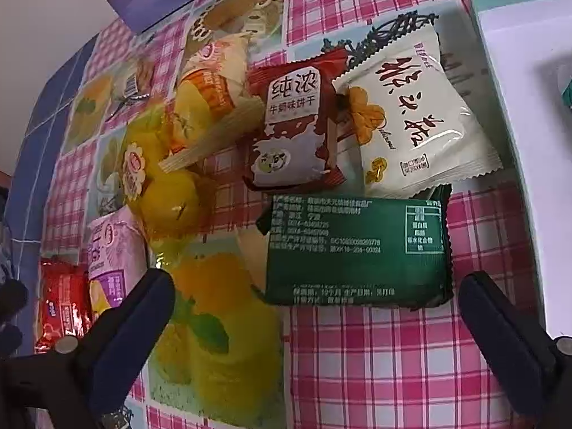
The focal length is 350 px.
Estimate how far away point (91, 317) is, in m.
0.20
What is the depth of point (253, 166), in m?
0.18
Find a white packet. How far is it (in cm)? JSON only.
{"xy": [418, 132], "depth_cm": 15.1}
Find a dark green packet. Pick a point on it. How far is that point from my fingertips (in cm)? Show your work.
Where the fingertips would meet: pixel (316, 264), depth ~ 12.9 cm
Dark green packet: pixel (371, 251), depth ~ 12.4 cm
Forward = object depth - fingertip depth = 12.4 - 12.9 = -0.5 cm
Right of the fingertips ~ 2.0 cm
Down from the fingertips ~ -0.6 cm
Straight-line distance = sqrt(forward**2 + right**2 + down**2) = sqrt((-0.5)**2 + 2.0**2 + (-0.6)**2) = 2.1 cm
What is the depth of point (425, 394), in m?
0.12
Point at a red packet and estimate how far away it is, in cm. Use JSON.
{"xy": [293, 152], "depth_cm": 16.9}
